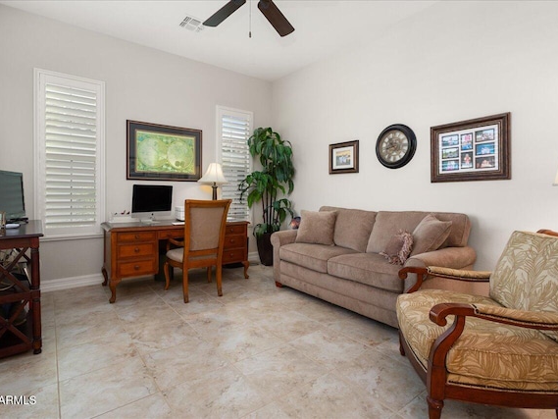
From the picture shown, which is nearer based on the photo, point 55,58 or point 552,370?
point 552,370

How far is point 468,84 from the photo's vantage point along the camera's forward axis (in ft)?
9.62

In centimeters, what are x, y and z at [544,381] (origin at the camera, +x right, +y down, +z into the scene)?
(120, 77, 138)

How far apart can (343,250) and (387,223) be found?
554mm

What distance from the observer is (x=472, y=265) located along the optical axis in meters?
2.88

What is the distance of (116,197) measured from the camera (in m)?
3.91

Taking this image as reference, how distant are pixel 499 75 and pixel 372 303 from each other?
2.32m

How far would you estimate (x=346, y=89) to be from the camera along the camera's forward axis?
412 centimetres

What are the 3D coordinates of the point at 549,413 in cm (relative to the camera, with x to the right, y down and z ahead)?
(144, 108, 163)

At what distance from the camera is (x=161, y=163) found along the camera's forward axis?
423 cm

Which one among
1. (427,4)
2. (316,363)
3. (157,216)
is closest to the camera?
(316,363)

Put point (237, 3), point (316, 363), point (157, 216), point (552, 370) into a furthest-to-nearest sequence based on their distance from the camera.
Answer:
point (157, 216), point (237, 3), point (316, 363), point (552, 370)

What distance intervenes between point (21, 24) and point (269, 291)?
13.0ft

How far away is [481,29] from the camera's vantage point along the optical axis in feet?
9.24

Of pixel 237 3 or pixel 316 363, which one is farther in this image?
pixel 237 3

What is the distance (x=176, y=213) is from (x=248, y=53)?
95.3 inches

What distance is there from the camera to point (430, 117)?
3248mm

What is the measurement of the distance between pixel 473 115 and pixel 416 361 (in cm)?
238

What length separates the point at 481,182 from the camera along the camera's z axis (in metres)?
2.86

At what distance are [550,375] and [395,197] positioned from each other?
2.39 m

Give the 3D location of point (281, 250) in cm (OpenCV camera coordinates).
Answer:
(4, 50, 371)

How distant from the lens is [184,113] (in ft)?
14.6

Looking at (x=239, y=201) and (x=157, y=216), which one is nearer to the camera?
(x=157, y=216)
